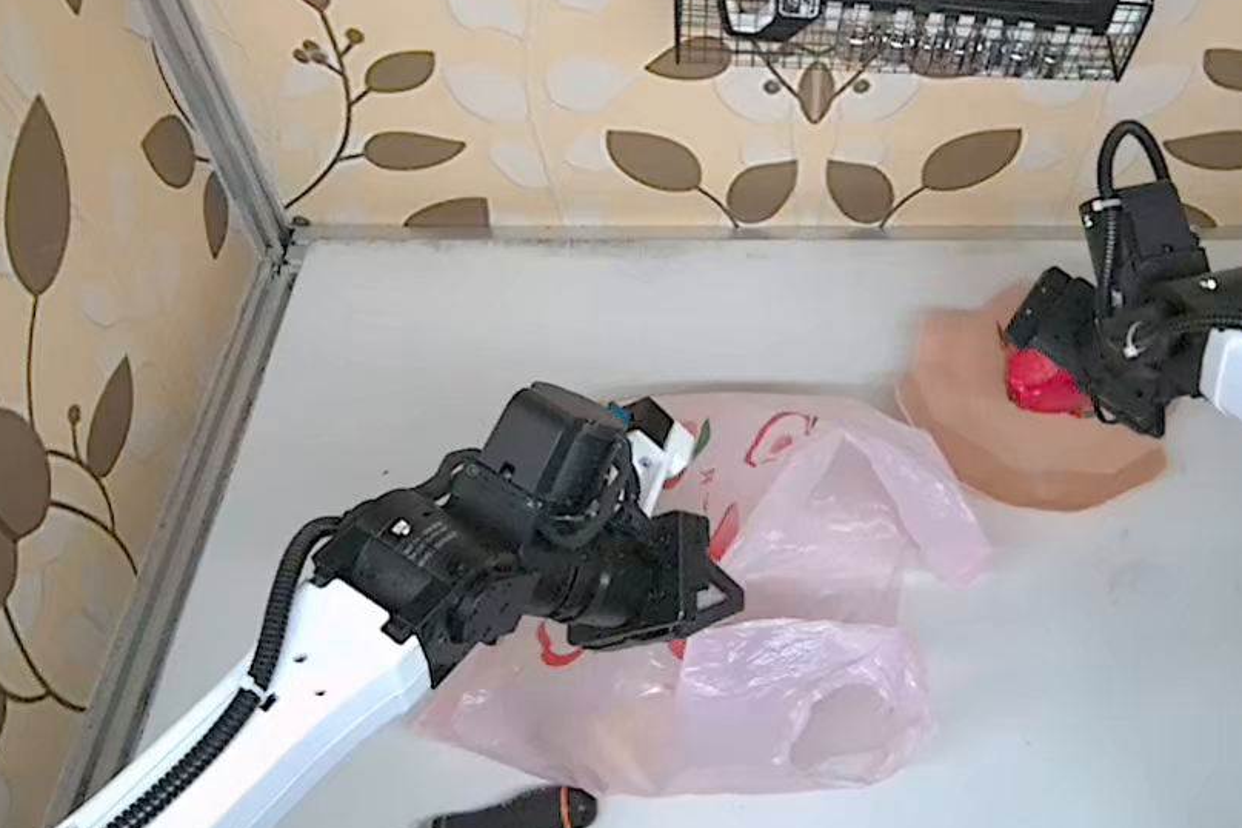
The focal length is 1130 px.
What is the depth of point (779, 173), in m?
1.205
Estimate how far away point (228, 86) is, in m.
1.125
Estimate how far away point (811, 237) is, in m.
1.259
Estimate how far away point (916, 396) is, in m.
1.045
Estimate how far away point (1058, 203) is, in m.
1.232
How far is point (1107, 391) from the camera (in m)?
0.826
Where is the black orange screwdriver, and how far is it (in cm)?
(534, 814), 82.0 cm
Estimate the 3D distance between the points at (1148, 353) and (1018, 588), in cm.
35.1
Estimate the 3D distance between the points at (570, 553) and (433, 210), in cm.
73.3
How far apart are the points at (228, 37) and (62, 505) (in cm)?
45.8
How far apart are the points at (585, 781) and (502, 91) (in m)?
0.651
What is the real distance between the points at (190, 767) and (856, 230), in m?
0.936
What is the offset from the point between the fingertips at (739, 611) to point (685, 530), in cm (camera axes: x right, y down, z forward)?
-3.1, -6.6, -8.2
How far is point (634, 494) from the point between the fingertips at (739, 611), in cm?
13.7
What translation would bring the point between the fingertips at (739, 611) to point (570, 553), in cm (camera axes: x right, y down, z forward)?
-9.1, -5.9, -11.9
